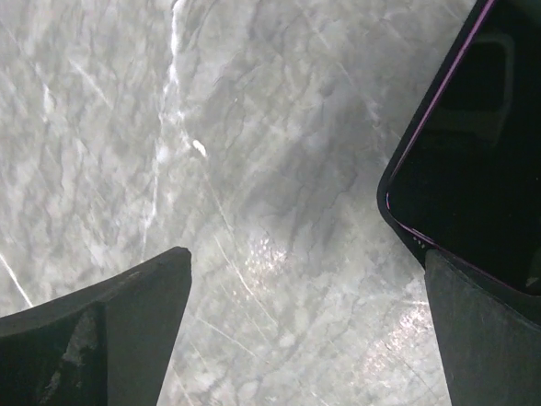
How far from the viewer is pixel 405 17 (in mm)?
132

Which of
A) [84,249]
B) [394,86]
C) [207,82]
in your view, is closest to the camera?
[394,86]

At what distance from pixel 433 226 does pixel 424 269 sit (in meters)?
0.02

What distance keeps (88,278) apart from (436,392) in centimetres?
18.3

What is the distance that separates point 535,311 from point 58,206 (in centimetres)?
21.9

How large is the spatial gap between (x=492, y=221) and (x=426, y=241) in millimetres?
24

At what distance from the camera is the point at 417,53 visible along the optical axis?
0.13m

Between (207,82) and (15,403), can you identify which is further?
(207,82)

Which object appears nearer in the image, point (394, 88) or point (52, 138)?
point (394, 88)

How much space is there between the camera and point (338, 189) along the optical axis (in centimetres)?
15.7

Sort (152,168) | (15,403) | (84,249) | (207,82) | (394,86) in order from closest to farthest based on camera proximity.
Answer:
(15,403)
(394,86)
(207,82)
(152,168)
(84,249)

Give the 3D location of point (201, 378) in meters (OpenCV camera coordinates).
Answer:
(-0.035, 0.091, 0.212)

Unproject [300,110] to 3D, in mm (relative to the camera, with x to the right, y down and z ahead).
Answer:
(12, -36, 155)

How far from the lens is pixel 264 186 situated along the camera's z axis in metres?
0.17

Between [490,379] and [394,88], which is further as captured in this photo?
[394,88]

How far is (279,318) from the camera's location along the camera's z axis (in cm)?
18.3

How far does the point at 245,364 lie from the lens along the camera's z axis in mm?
198

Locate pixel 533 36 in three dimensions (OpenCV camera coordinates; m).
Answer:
(0.081, -0.052, 0.114)

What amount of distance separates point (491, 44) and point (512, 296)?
80mm

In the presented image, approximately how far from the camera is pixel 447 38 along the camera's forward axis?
0.13m

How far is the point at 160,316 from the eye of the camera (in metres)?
0.13

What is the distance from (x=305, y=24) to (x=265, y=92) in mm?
29

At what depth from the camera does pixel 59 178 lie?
215mm
